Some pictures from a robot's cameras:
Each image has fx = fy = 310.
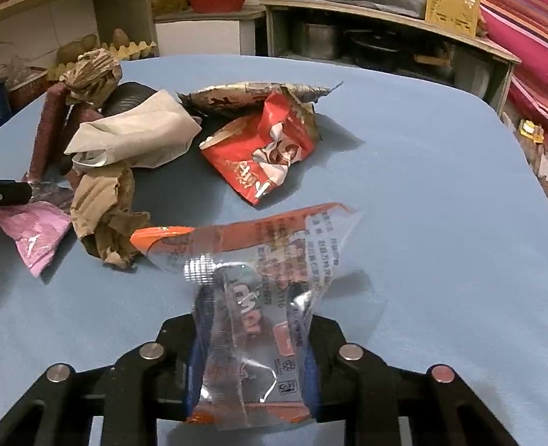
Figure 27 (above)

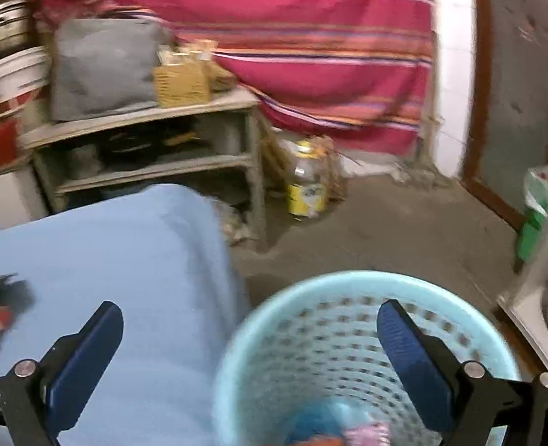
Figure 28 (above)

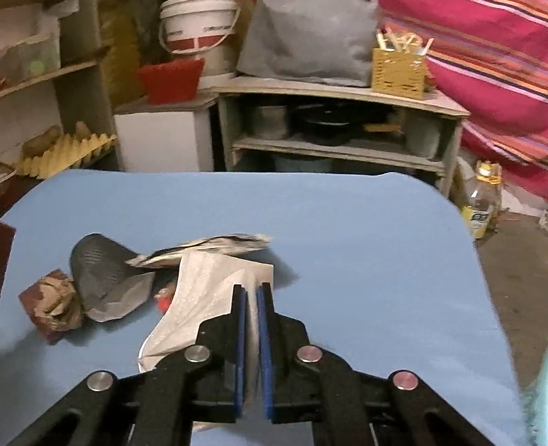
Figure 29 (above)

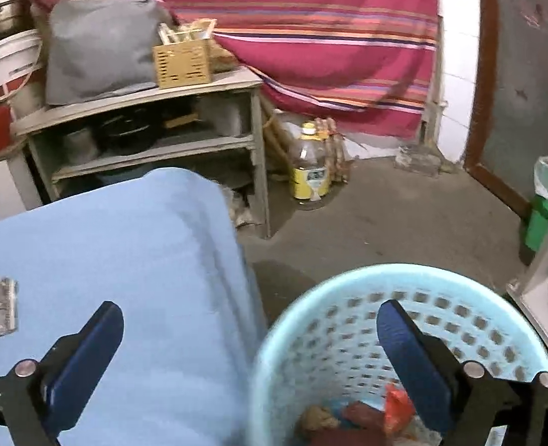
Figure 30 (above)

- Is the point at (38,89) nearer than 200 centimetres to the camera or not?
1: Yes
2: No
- 1
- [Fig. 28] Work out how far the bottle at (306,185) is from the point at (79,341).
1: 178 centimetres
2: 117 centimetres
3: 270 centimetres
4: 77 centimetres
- 2
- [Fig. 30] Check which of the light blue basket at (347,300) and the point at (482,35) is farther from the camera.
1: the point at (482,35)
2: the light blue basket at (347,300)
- 1
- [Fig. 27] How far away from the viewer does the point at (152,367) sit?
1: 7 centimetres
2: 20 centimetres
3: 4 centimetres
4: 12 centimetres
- 1
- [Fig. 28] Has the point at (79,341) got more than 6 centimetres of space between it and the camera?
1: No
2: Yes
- 2
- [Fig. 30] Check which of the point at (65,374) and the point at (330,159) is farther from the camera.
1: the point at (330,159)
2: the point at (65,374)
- 1
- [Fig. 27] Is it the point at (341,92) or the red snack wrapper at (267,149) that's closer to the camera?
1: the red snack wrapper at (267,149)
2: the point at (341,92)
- 1
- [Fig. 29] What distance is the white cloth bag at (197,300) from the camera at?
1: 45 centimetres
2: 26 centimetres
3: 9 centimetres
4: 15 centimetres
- 4
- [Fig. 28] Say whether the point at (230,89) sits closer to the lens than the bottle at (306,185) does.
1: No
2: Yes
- 2
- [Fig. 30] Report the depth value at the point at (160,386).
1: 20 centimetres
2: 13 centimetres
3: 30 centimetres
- 1
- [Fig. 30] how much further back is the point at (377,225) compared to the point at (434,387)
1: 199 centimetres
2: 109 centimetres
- 2
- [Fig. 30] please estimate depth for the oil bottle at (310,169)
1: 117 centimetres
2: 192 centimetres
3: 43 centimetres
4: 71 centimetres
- 1
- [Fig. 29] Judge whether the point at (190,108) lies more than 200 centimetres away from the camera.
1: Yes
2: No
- 2
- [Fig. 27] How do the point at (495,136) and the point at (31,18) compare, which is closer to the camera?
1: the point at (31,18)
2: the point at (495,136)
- 2
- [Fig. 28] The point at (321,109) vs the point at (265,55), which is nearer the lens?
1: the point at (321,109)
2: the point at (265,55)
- 2
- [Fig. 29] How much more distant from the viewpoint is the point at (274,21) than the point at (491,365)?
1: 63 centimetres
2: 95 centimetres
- 1
